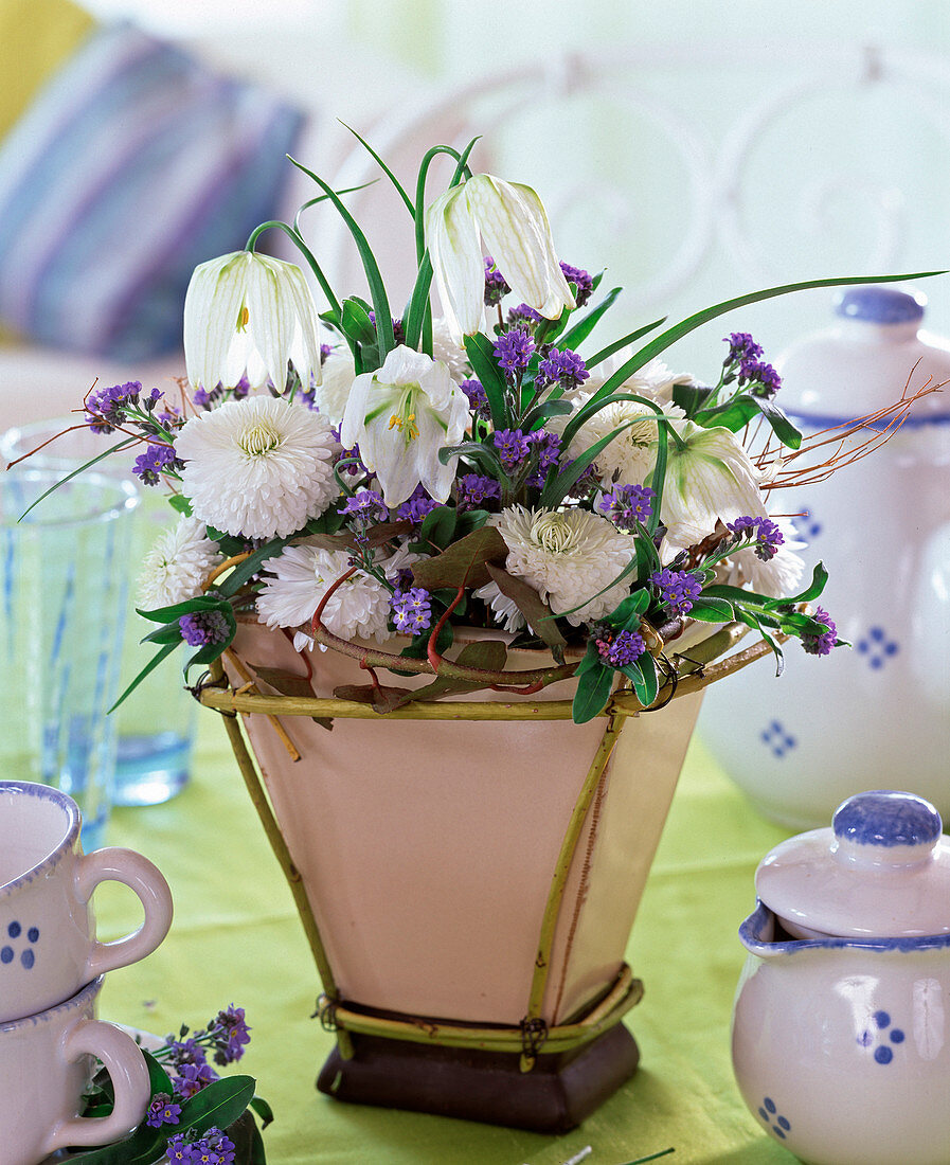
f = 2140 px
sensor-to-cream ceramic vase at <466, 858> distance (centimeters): 66.9
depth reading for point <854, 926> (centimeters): 62.2
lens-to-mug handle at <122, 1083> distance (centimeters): 58.6
